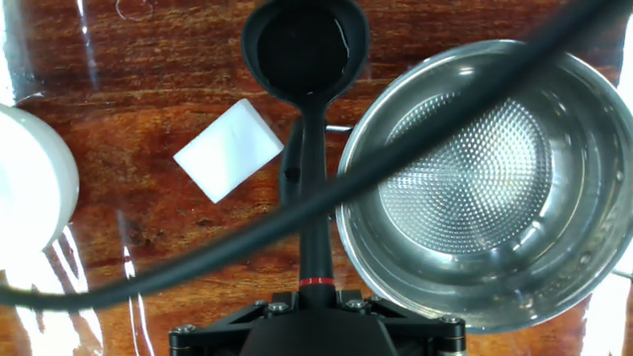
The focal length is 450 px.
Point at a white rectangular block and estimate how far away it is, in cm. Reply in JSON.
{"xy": [235, 144], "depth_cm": 48.7}
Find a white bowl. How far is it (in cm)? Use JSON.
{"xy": [38, 166], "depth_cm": 44.7}
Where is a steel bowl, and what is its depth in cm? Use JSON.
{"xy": [487, 237], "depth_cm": 51.8}
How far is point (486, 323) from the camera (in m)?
0.458
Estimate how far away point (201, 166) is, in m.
0.496
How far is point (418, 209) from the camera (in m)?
0.515
